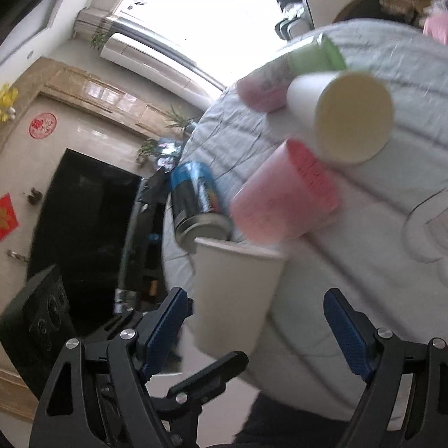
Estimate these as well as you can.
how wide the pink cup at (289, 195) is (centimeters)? Around 5.6 cm, I'd say.
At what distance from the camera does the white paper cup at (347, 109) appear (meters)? Estimated at 0.113 m.
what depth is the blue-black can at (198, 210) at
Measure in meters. Roughly 0.203 m from the viewpoint.
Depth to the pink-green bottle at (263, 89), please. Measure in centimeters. Maybe 20.3 cm.
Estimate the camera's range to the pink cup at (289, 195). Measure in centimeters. That's 12.7 cm.
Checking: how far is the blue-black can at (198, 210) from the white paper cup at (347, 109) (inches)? Around 6.2 in.
